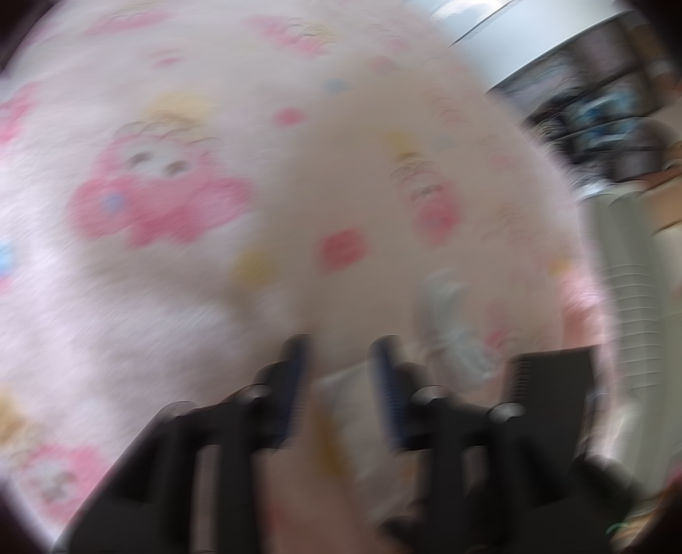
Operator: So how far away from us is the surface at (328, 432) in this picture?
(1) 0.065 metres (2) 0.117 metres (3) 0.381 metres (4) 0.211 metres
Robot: (2)
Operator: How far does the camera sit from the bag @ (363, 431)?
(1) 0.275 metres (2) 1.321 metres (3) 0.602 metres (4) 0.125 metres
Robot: (4)
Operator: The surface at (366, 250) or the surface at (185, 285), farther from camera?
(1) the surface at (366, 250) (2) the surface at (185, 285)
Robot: (1)
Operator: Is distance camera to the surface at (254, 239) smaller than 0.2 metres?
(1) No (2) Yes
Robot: (2)
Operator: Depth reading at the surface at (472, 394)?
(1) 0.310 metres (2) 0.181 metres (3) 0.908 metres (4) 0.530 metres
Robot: (2)
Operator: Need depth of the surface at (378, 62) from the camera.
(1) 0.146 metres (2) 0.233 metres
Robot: (2)
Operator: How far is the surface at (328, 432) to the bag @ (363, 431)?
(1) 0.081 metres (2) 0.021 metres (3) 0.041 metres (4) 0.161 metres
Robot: (2)
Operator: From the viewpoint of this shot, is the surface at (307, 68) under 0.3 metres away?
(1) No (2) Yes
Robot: (2)
